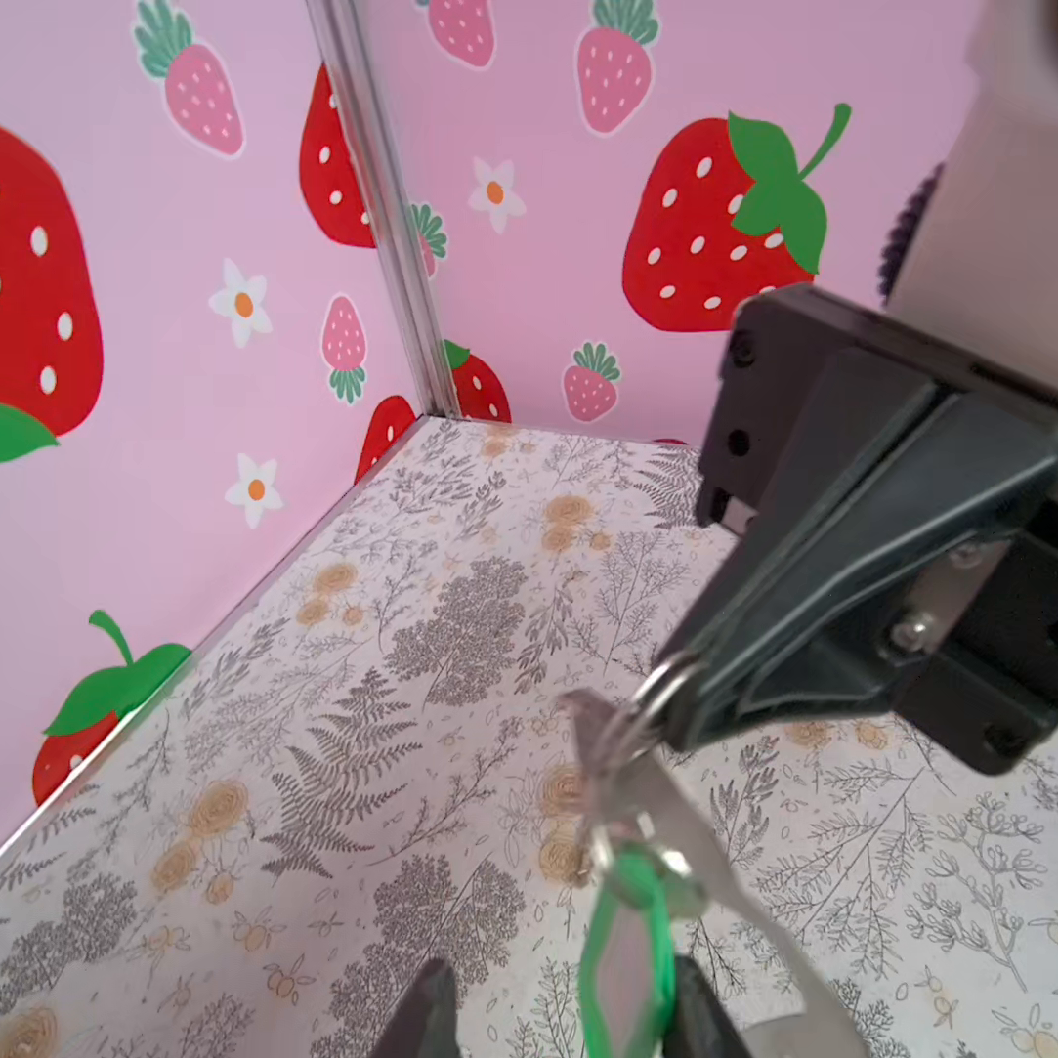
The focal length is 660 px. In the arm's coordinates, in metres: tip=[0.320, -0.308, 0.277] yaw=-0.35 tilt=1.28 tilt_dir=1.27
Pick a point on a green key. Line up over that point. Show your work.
Green key: pixel (621, 973)
Spot straight below the gripper: (569, 1026)
Offset right in the image ≈ 0.010 m
Offset up in the image ≈ 0.002 m
Image right, in the arm's axes = (cos(yaw), sin(yaw)) = (cos(-0.35), sin(-0.35)) = (0.939, -0.343)
Image up, in the arm's axes = (-sin(yaw), cos(yaw)) = (0.343, 0.939)
Move = offset right × image right + offset up × image up = 0.010 × (0.939, -0.343) + 0.002 × (0.343, 0.939) = (0.010, -0.002) m
Goal = tip + move = (0.320, -0.308) + (0.010, -0.002) = (0.330, -0.310) m
Distance to move = √(0.010² + (-0.002)²) = 0.010 m
Lined up already (within 0.02 m)? 0.010 < 0.02, so yes
